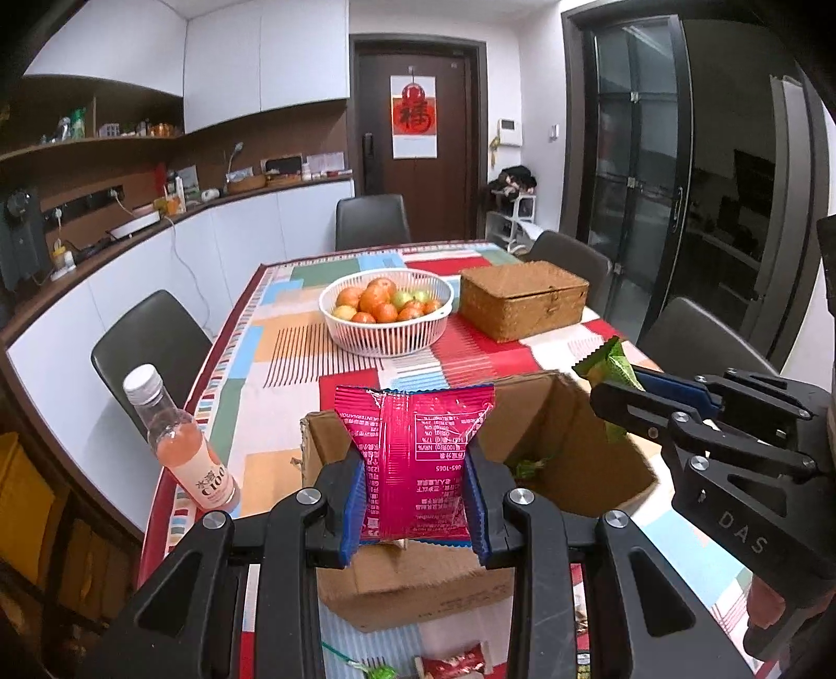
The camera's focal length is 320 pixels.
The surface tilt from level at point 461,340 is 0°.
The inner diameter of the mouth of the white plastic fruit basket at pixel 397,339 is 9.8 inches.
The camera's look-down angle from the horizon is 32°.
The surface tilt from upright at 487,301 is 1°.
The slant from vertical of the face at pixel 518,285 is 88°.
